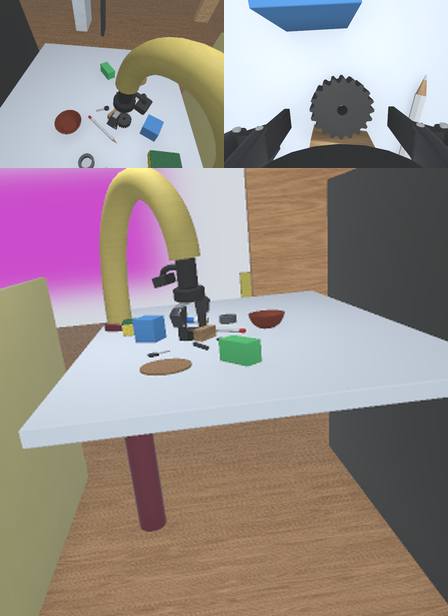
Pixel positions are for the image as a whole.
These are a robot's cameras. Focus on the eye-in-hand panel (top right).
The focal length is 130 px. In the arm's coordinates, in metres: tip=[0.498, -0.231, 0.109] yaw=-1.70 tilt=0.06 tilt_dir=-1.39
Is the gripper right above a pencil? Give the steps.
Pencil: pixel (417, 108)
Spot straight below the gripper: (338, 112)
Offset right in the image: about 0.078 m
Offset up in the image: about 0.005 m
Image right, in the arm's axes = (cos(yaw), sin(yaw)) = (cos(-1.70), sin(-1.70)) = (-0.129, -0.992)
Image up, in the arm's axes = (-sin(yaw), cos(yaw)) = (0.992, -0.129)
Move = offset right * image right + offset up * image up = 0.078 * (-0.129, -0.992) + 0.005 * (0.992, -0.129) = (-0.005, -0.078) m
New position = tip + move = (0.498, -0.231) + (-0.005, -0.078) = (0.493, -0.309) m
Distance to move = sqrt((-0.005)^2 + (-0.078)^2) = 0.078 m
Lined up (within 0.02 m)? 0.078 >= 0.02, so no
